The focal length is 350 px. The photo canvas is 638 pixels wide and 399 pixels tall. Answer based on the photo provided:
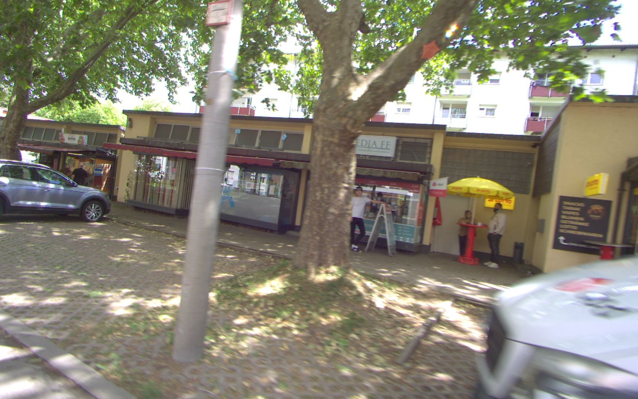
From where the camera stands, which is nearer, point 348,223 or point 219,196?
point 219,196

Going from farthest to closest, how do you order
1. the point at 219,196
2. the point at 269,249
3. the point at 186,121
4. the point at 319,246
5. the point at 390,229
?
the point at 186,121 > the point at 390,229 > the point at 269,249 > the point at 319,246 > the point at 219,196

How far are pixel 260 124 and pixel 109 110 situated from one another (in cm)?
7252

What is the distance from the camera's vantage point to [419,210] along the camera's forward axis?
33.9 feet

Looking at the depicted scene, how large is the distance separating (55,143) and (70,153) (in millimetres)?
4146

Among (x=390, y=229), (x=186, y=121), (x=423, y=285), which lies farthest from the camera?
(x=186, y=121)

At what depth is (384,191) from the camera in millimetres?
15635

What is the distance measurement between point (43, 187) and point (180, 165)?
15.3 feet

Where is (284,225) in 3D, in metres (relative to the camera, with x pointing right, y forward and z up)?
(-1.19, 12.06, -0.89)

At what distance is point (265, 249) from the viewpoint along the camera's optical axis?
28.5 ft

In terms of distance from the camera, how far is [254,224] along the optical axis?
479 inches

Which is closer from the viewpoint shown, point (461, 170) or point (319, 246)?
point (319, 246)

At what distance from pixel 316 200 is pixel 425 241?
6.81 metres

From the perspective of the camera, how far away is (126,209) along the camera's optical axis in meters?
15.4

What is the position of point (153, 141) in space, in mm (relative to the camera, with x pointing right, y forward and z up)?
(-7367, 15384, 2480)

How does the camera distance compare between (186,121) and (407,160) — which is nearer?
(407,160)

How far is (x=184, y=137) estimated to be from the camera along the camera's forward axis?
48.9 feet

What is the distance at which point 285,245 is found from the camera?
960cm

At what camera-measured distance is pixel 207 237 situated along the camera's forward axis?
2971 mm

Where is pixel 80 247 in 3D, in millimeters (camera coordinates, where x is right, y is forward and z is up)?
(-5025, 7201, -961)

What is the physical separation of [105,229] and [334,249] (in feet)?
26.1

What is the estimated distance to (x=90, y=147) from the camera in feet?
64.4

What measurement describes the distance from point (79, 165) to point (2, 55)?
50.7 ft
